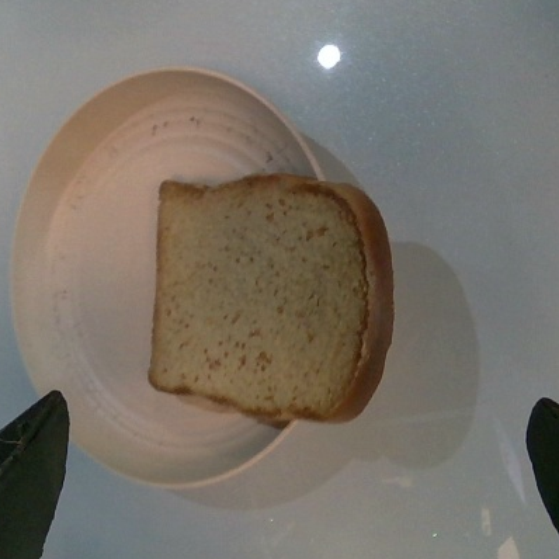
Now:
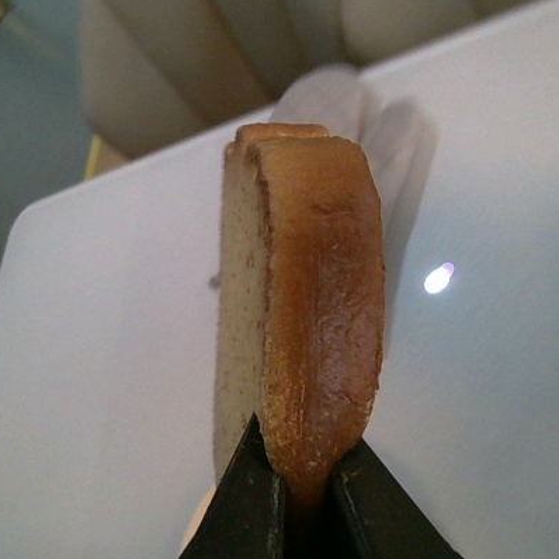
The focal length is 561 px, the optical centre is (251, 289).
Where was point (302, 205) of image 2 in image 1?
moved
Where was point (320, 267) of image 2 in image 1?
moved
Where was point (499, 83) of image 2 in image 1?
out of view
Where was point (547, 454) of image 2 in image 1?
out of view
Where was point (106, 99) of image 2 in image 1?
out of view
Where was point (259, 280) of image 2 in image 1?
moved
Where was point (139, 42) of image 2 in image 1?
out of view
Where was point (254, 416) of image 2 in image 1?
on the gripper
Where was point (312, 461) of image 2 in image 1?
on the gripper
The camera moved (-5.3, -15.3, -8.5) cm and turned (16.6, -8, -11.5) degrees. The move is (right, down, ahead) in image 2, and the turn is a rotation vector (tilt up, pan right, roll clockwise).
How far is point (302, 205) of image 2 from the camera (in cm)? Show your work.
Same point in image 1: it moved, so can't triangulate
Depth by eye: about 8.2 cm
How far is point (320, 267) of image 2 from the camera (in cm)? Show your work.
Same point in image 1: it moved, so can't triangulate
Depth by eye: about 7.9 cm
